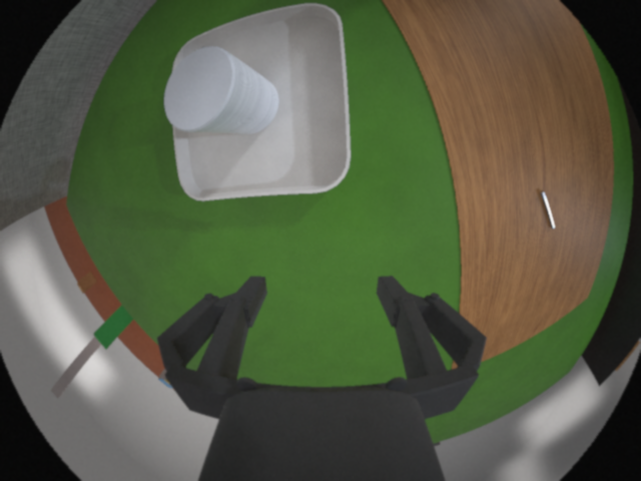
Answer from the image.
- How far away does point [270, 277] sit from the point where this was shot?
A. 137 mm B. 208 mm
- B
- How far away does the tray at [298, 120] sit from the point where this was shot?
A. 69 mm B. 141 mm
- B
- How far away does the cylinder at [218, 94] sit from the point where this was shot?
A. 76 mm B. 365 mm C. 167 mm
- A
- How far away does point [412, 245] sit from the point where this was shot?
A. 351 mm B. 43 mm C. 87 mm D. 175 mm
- D
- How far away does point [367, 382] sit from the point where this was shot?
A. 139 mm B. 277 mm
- B
